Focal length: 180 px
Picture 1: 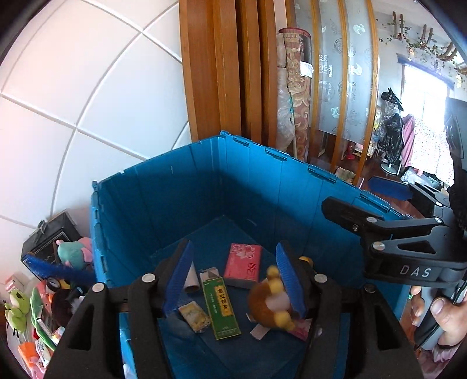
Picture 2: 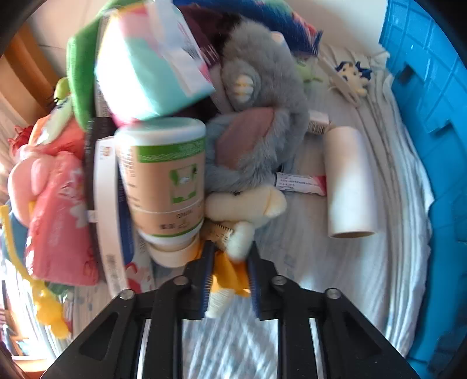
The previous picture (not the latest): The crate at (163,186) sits 46.6 centimetres from the camera.
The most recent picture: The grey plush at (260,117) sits 11.8 centimetres from the camera.
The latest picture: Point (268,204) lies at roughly 12.6 centimetres from the camera.
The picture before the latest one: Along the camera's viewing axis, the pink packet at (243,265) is 43.0 centimetres out.
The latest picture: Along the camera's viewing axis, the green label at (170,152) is 7.9 centimetres out.
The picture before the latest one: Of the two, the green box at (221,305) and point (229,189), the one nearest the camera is the green box at (221,305).
